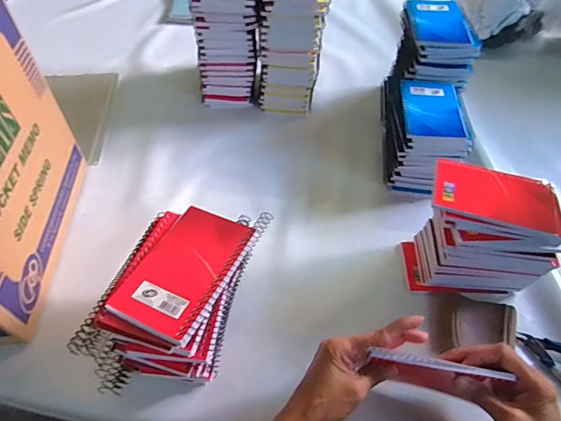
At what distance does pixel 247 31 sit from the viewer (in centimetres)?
66.2

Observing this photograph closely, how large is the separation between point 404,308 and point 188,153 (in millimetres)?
416

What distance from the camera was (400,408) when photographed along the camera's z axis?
0.421 metres

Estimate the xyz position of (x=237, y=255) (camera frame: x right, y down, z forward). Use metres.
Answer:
(-0.040, 0.044, 0.371)

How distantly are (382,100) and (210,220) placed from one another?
52.5 cm

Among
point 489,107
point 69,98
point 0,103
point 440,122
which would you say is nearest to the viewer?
point 0,103

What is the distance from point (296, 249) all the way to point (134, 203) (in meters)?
0.256

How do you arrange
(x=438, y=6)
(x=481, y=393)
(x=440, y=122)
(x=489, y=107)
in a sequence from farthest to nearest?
(x=489, y=107) > (x=438, y=6) > (x=440, y=122) > (x=481, y=393)

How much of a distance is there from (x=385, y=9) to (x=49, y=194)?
0.924 meters

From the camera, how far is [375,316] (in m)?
0.490

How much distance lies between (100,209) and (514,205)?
55.5 centimetres

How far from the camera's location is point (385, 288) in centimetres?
52.4

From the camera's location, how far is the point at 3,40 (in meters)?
0.444

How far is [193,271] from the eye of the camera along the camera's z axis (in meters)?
0.364

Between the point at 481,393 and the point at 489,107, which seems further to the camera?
the point at 489,107

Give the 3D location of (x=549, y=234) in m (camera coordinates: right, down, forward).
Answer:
(0.286, 0.026, 0.414)

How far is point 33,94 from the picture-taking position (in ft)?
1.629

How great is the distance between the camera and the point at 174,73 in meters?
0.798

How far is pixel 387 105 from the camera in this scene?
0.776 metres

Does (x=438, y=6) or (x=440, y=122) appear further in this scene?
(x=438, y=6)

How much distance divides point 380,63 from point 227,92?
34.6cm

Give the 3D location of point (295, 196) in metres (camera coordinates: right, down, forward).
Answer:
(0.024, -0.021, 0.632)

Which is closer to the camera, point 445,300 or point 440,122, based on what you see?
point 445,300
